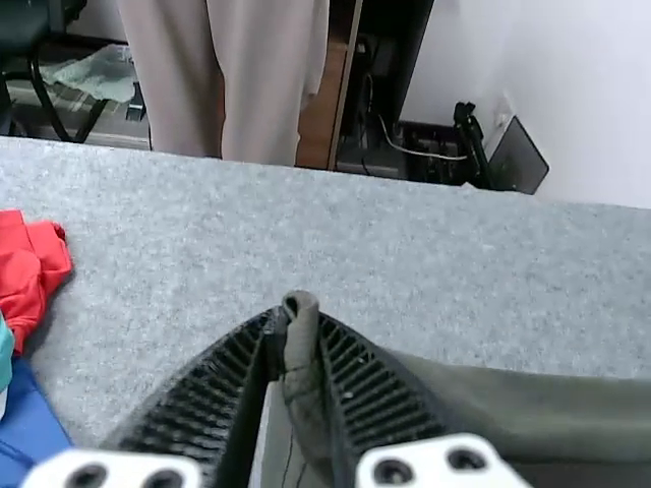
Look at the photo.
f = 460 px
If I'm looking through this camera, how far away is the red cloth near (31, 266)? The red cloth near (31, 266) sits about 42 cm away.
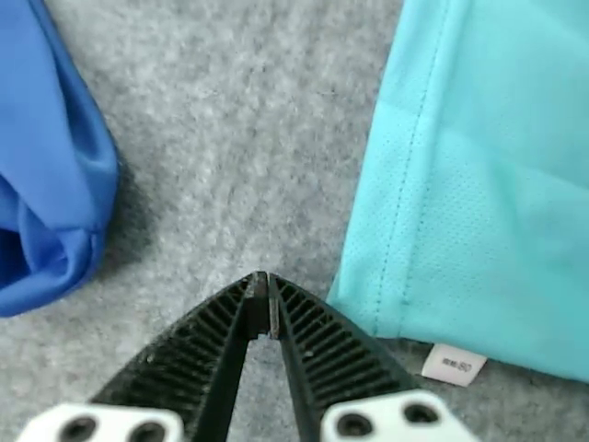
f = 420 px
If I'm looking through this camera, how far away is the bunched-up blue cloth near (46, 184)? The bunched-up blue cloth near (46, 184) sits about 11 cm away.
